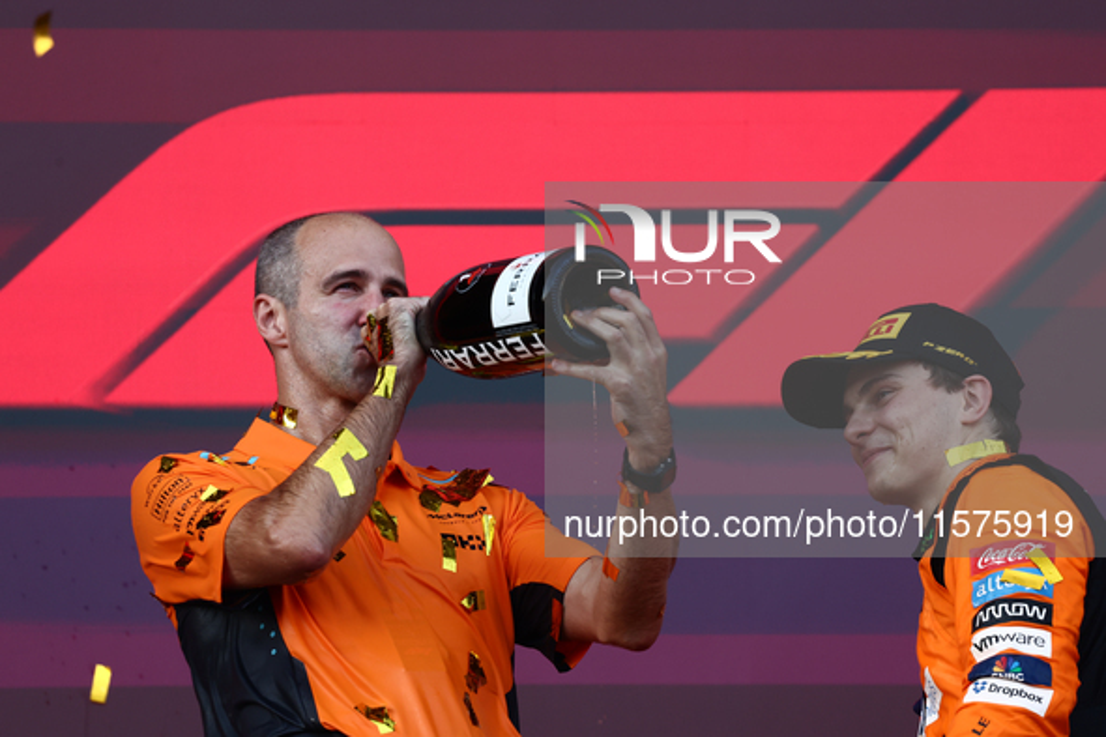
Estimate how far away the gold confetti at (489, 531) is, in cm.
657.8
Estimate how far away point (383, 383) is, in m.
6.338
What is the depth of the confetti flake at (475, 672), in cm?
640.6
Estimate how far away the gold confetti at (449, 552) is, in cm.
650.6
